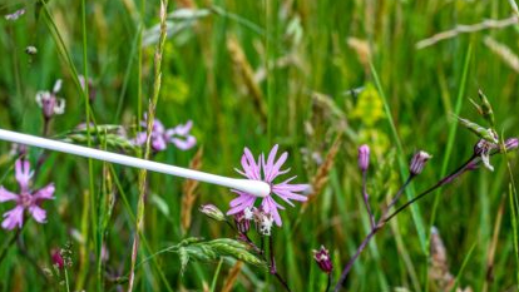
Tell me if the pink flower at pixel 270,178 is nearer to the camera than 0.21 m. Return a boolean.
=> False
What's the distance from my viewpoint to the point at 258,191 (meters)? Answer in a sentence.
=> The depth of the point at 258,191 is 0.497 m.
Estimate how far the point at 258,191 lies from the pink flower at pixel 270,178 in the physical scene. Report lengths in meters. Answer in a sentence.
=> The vector from the pink flower at pixel 270,178 to the point at 258,191 has a length of 0.007 m.
